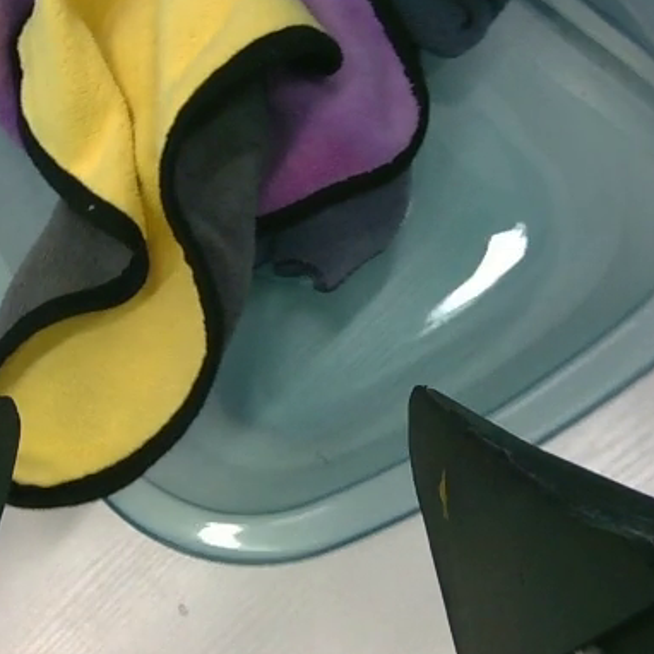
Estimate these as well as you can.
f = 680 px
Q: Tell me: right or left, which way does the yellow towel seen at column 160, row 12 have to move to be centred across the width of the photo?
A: right
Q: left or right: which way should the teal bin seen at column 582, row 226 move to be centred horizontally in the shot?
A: left
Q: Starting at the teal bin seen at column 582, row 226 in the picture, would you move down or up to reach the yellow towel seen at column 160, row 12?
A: up
